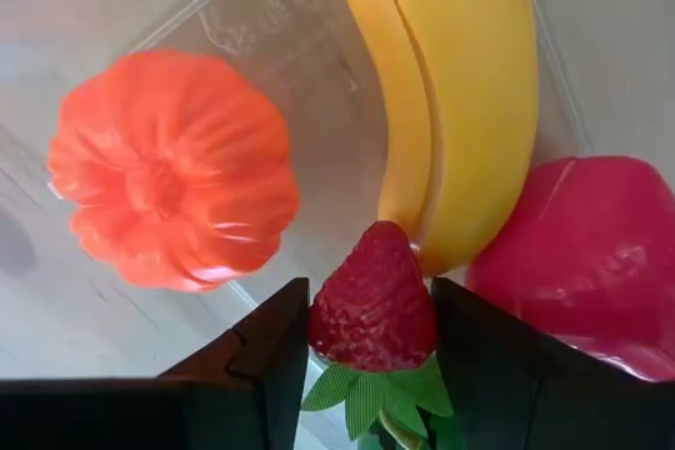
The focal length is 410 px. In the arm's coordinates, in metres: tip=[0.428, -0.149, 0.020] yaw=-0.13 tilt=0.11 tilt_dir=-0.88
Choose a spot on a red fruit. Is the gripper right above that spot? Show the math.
Red fruit: pixel (605, 270)
Going straight down, the gripper lands at: (378, 299)
Offset right in the image ≈ 0.042 m
Offset up in the image ≈ 0.021 m
Image right, in the arm's axes = (cos(yaw), sin(yaw)) = (cos(-0.13), sin(-0.13)) = (0.992, -0.130)
Image up, in the arm's axes = (-sin(yaw), cos(yaw)) = (0.130, 0.992)
Move = offset right * image right + offset up * image up = 0.042 * (0.992, -0.130) + 0.021 * (0.130, 0.992) = (0.044, 0.015) m
New position = tip + move = (0.428, -0.149) + (0.044, 0.015) = (0.472, -0.134) m
Length of the move = sqrt(0.044^2 + 0.015^2) = 0.046 m
Lined up (within 0.02 m)? 0.046 >= 0.02, so no
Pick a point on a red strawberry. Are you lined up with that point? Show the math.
Red strawberry: pixel (373, 311)
Going straight down, the gripper lands at: (378, 299)
Offset right in the image ≈ -0.006 m
Offset up in the image ≈ 0.012 m (measured parallel to the ground, though from here the point appears below the landing spot)
Image right, in the arm's axes = (cos(yaw), sin(yaw)) = (cos(-0.13), sin(-0.13)) = (0.992, -0.130)
Image up, in the arm's axes = (-sin(yaw), cos(yaw)) = (0.130, 0.992)
Move = offset right * image right + offset up * image up = -0.006 * (0.992, -0.130) + 0.012 * (0.130, 0.992) = (-0.004, 0.013) m
New position = tip + move = (0.428, -0.149) + (-0.004, 0.013) = (0.424, -0.136) m
Length of the move = sqrt((-0.004)^2 + 0.013^2) = 0.014 m
Lined up (within 0.02 m)? 0.014 < 0.02, so yes
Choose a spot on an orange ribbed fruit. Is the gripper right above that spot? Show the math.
Orange ribbed fruit: pixel (169, 169)
Going straight down, the gripper lands at: (378, 299)
Offset right in the image ≈ -0.044 m
Offset up in the image ≈ 0.042 m
Image right, in the arm's axes = (cos(yaw), sin(yaw)) = (cos(-0.13), sin(-0.13)) = (0.992, -0.130)
Image up, in the arm's axes = (-sin(yaw), cos(yaw)) = (0.130, 0.992)
Move = offset right * image right + offset up * image up = -0.044 * (0.992, -0.130) + 0.042 * (0.130, 0.992) = (-0.038, 0.047) m
New position = tip + move = (0.428, -0.149) + (-0.038, 0.047) = (0.390, -0.102) m
Length of the move = sqrt((-0.038)^2 + 0.047^2) = 0.060 m
Lined up (within 0.02 m)? 0.060 >= 0.02, so no
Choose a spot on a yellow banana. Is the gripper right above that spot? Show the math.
Yellow banana: pixel (463, 113)
Going straight down, the gripper lands at: (378, 299)
Offset right in the image ≈ 0.011 m
Offset up in the image ≈ 0.051 m
Image right, in the arm's axes = (cos(yaw), sin(yaw)) = (cos(-0.13), sin(-0.13)) = (0.992, -0.130)
Image up, in the arm's axes = (-sin(yaw), cos(yaw)) = (0.130, 0.992)
Move = offset right * image right + offset up * image up = 0.011 * (0.992, -0.130) + 0.051 * (0.130, 0.992) = (0.018, 0.049) m
New position = tip + move = (0.428, -0.149) + (0.018, 0.049) = (0.446, -0.100) m
Length of the move = sqrt(0.018^2 + 0.049^2) = 0.052 m
Lined up (within 0.02 m)? 0.052 >= 0.02, so no
